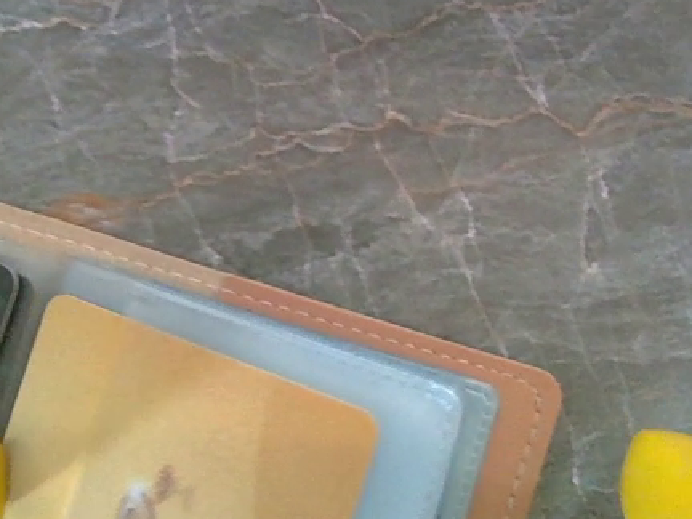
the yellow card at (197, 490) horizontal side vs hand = left
